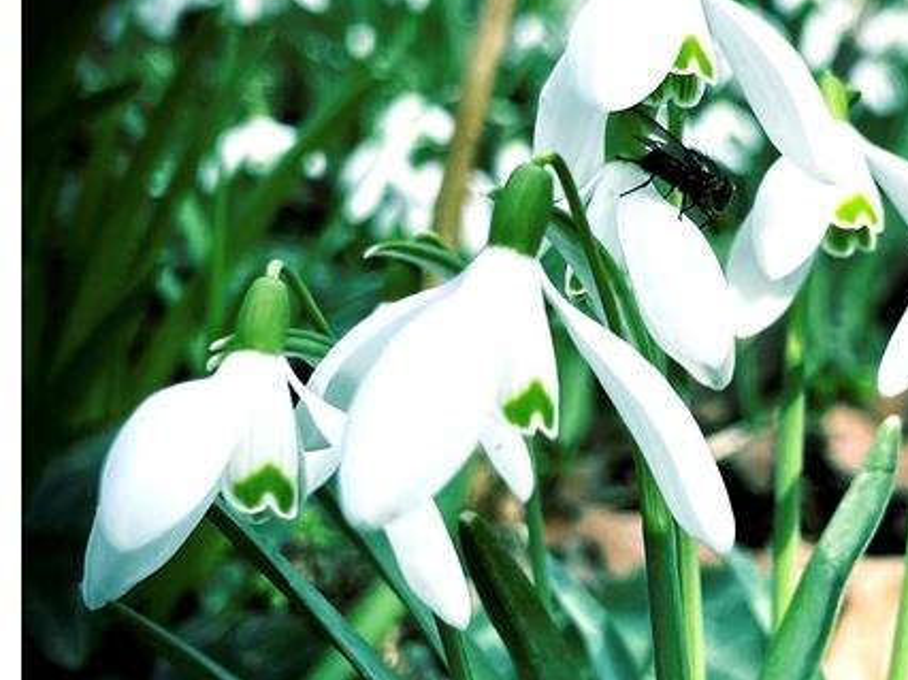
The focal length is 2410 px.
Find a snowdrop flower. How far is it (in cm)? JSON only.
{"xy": [493, 399], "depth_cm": 14.2}
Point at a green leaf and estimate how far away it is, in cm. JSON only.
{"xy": [808, 632], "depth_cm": 17.3}
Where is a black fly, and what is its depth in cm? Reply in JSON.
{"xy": [681, 169], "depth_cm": 16.1}
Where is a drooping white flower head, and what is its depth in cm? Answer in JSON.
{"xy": [678, 67], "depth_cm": 15.6}
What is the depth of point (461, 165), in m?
0.240
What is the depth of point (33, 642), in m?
0.218
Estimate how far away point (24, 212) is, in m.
0.233
